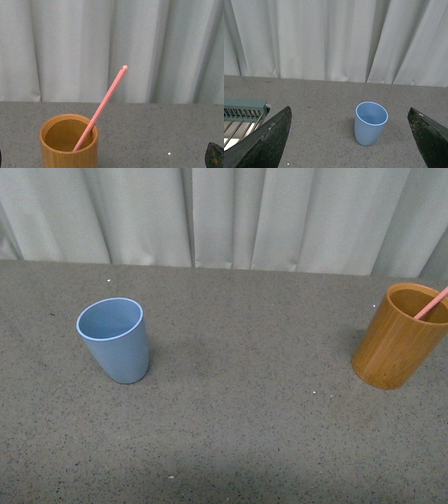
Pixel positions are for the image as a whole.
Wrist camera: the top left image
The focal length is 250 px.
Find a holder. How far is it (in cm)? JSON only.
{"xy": [69, 164], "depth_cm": 32.5}
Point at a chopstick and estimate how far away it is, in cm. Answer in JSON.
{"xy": [101, 106], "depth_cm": 34.2}
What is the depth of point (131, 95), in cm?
65.3
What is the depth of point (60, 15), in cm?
54.2
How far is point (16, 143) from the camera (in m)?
0.512
